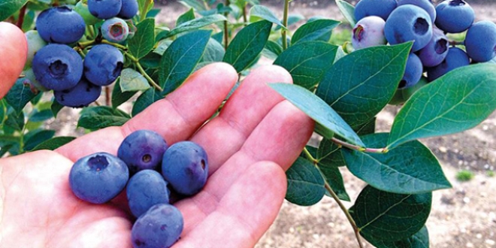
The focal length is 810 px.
(1) Find the distance between the ripe blue blueberry near column 98, row 177 and the camera. [inches] Number only.
Solution: 12
